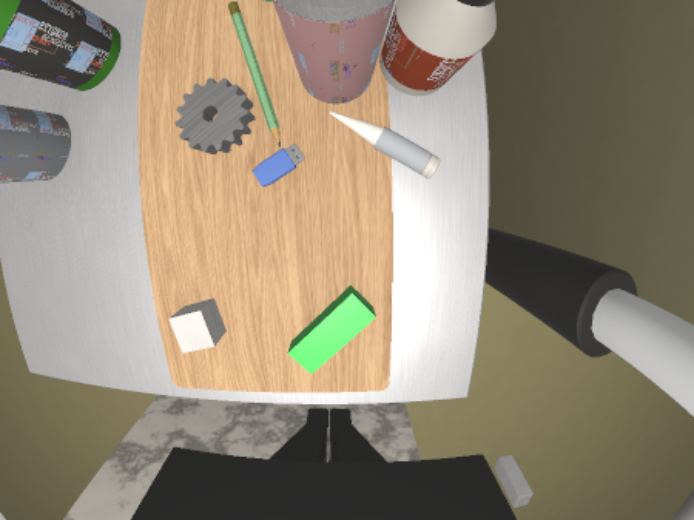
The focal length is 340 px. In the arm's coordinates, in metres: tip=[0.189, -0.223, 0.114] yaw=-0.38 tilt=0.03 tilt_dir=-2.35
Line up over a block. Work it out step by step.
Block: at (332, 329)
Where the gripper would land: (333, 330)
Gap right in the picture ≈ -0.001 m
Gap up in the picture ≈ 0.002 m
Picture right, in the arm's axes = (cos(yaw), sin(yaw)) = (cos(-0.38), sin(-0.38)) = (0.929, -0.371)
Picture up, in the arm's axes = (-sin(yaw), cos(yaw)) = (0.371, 0.929)
Move = gap right × picture right + gap up × picture up = -0.001 × (0.929, -0.371) + 0.002 × (0.371, 0.929) = (0.000, 0.002) m
Target = tip + move = (0.189, -0.223) + (0.000, 0.002) = (0.189, -0.221) m
Distance to move = √(0.000² + 0.002²) = 0.002 m
Lined up before moving (within 0.02 m)? 0.002 < 0.02, so yes
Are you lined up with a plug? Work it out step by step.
Plug: at (278, 165)
Where the gripper would land: (333, 330)
Gap right in the picture ≈ -0.041 m
Gap up in the picture ≈ 0.118 m
Picture right, in the arm's axes = (cos(yaw), sin(yaw)) = (cos(-0.38), sin(-0.38)) = (0.929, -0.371)
Picture up, in the arm's axes = (-sin(yaw), cos(yaw)) = (0.371, 0.929)
Move = gap right × picture right + gap up × picture up = -0.041 × (0.929, -0.371) + 0.118 × (0.371, 0.929) = (0.006, 0.125) m
Target = tip + move = (0.189, -0.223) + (0.006, 0.125) = (0.195, -0.098) m
Distance to move = √(0.006² + 0.125²) = 0.125 m
Lined up (within 0.02 m)? 0.125 ≥ 0.02, so no
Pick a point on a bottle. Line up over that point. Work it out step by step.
Bottle: at (443, 19)
Where the gripper would land: (333, 330)
Gap right in the picture ≈ 0.049 m
Gap up in the picture ≈ 0.187 m
Picture right, in the arm's axes = (cos(yaw), sin(yaw)) = (cos(-0.38), sin(-0.38)) = (0.929, -0.371)
Picture up, in the arm's axes = (-sin(yaw), cos(yaw)) = (0.371, 0.929)
Move = gap right × picture right + gap up × picture up = 0.049 × (0.929, -0.371) + 0.187 × (0.371, 0.929) = (0.115, 0.156) m
Target = tip + move = (0.189, -0.223) + (0.115, 0.156) = (0.304, -0.067) m
Distance to move = √(0.115² + 0.156²) = 0.194 m
Lined up before moving (within 0.02 m)? 0.194 ≥ 0.02, so no
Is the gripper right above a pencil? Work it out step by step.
Pencil: at (255, 70)
Where the gripper would land: (333, 330)
Gap right in the picture ≈ -0.061 m
Gap up in the picture ≈ 0.194 m
Picture right, in the arm's axes = (cos(yaw), sin(yaw)) = (cos(-0.38), sin(-0.38)) = (0.929, -0.371)
Picture up, in the arm's axes = (-sin(yaw), cos(yaw)) = (0.371, 0.929)
Move = gap right × picture right + gap up × picture up = -0.061 × (0.929, -0.371) + 0.194 × (0.371, 0.929) = (0.015, 0.203) m
Target = tip + move = (0.189, -0.223) + (0.015, 0.203) = (0.204, -0.020) m
Distance to move = √(0.015² + 0.203²) = 0.204 m
Lined up (within 0.02 m)? 0.204 ≥ 0.02, so no
